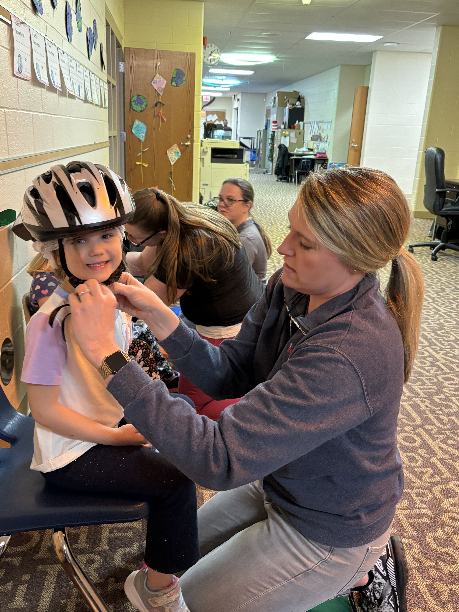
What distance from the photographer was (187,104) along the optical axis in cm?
645

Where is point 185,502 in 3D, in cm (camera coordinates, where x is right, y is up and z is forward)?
(-10, -44, 112)

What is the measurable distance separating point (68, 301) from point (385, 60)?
10809 millimetres

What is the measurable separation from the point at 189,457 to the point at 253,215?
6.40 m

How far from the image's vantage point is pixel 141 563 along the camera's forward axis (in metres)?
1.53

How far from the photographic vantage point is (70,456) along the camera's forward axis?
1.12 metres

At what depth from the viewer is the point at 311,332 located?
1.05 meters

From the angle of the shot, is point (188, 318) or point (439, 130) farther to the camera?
point (439, 130)

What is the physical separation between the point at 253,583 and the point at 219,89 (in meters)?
21.6

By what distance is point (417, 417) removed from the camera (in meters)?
2.48

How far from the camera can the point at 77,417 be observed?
1.12 meters

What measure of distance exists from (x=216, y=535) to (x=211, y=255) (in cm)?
101

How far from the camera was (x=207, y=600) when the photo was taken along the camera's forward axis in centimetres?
117

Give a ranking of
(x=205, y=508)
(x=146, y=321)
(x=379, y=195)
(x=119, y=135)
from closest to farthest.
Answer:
(x=379, y=195) → (x=146, y=321) → (x=205, y=508) → (x=119, y=135)

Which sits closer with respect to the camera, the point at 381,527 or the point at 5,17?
the point at 381,527

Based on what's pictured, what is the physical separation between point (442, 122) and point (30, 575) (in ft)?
27.9

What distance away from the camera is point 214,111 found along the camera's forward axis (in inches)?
1111

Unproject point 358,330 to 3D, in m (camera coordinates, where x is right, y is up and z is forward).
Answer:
(0.26, -0.05, 0.99)

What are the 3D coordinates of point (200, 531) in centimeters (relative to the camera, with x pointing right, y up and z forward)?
(-8, -64, 142)

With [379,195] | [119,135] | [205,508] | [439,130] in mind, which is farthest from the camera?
[439,130]

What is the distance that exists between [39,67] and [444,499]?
239 centimetres

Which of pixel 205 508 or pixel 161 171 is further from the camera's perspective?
pixel 161 171

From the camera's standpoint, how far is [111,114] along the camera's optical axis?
18.1ft
